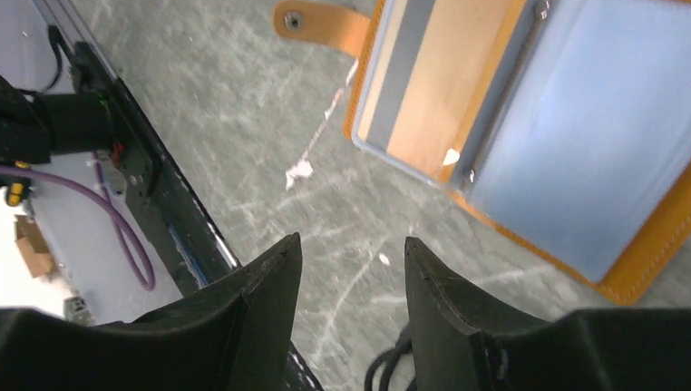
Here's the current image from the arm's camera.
[INFO] the surface at x=298, y=300 depth from viewpoint (inches): 11.8
[INFO] range the surface at x=14, y=79 to the surface at x=298, y=300 (inches): 25.6
[INFO] the surface at x=21, y=193 camera depth (inches): 31.7
